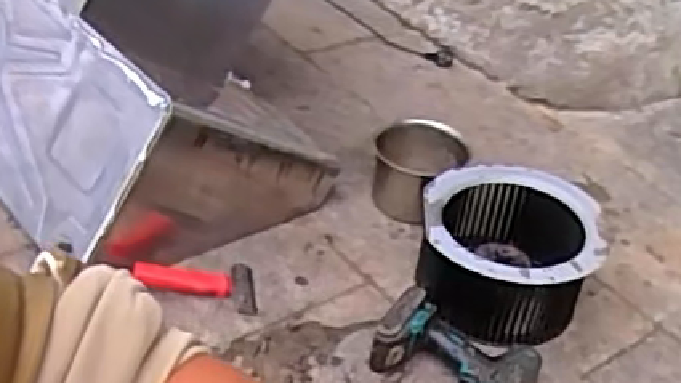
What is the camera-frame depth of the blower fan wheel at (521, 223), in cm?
128.3
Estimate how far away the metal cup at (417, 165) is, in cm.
146.2
